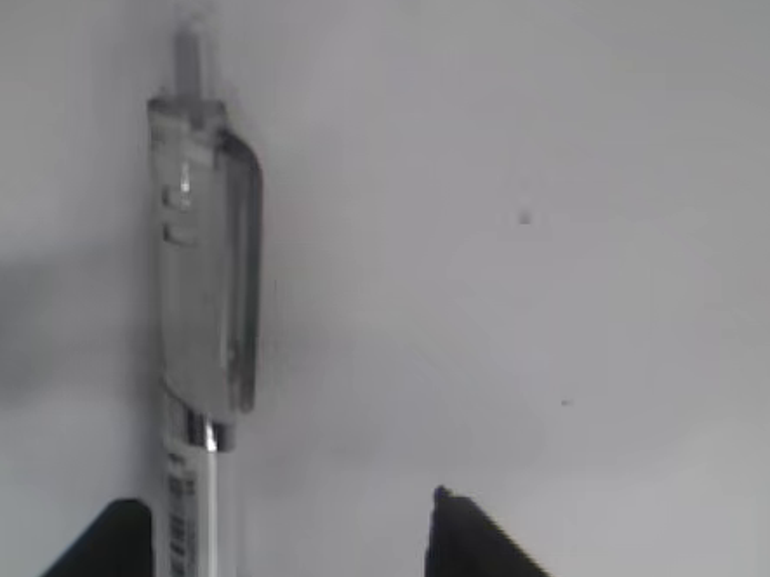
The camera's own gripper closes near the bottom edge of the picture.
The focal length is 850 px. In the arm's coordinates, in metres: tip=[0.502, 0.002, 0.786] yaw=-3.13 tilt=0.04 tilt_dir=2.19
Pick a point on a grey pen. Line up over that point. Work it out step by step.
Grey pen: pixel (197, 470)
Where the gripper would land: (287, 465)
Gap right in the image ≈ -0.015 m
Gap up in the image ≈ 0.004 m
Image right, in the arm's axes = (cos(yaw), sin(yaw)) = (cos(-3.13), sin(-3.13)) = (-1.000, -0.012)
Image up, in the arm's axes = (-sin(yaw), cos(yaw)) = (0.012, -1.000)
Move = gap right · image right + gap up · image up = -0.015 · (-1.000, -0.012) + 0.004 · (0.012, -1.000) = (0.015, -0.004) m
Goal = tip + move = (0.502, 0.002) + (0.015, -0.004) = (0.517, -0.002) m
Distance to move = √(0.015² + (-0.004)²) = 0.016 m
Lined up already (within 0.02 m)? 0.016 < 0.02, so yes
